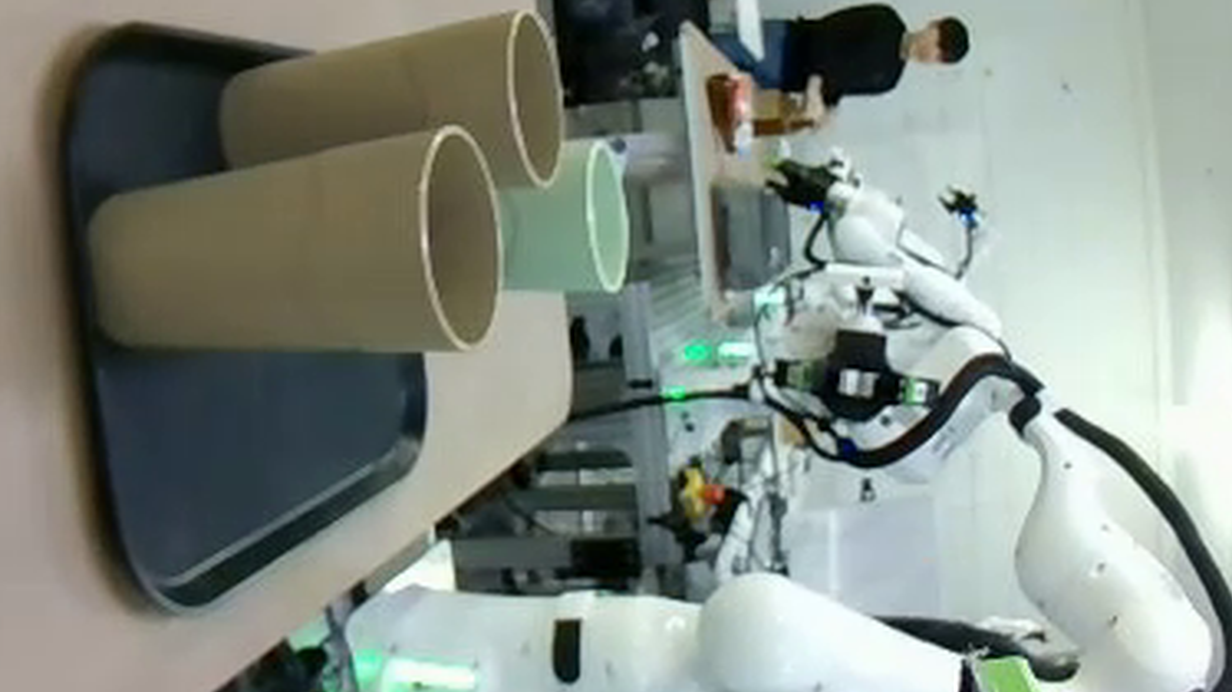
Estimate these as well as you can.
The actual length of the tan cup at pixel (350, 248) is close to 170 millimeters.
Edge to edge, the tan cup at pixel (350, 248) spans 72 millimeters.
